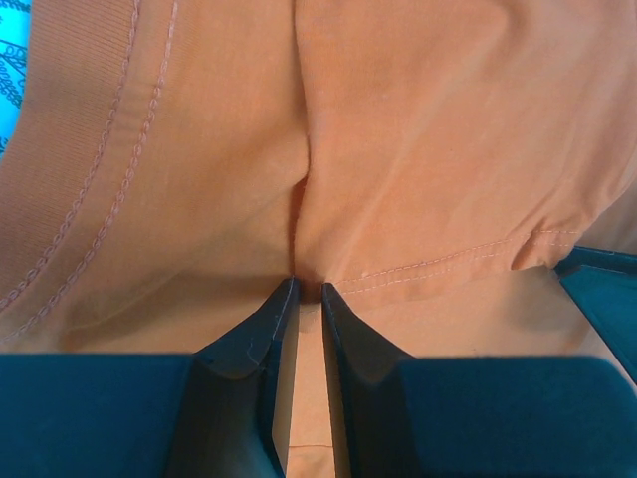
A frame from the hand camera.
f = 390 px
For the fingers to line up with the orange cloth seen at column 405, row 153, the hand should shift 3.5 centimetres right.
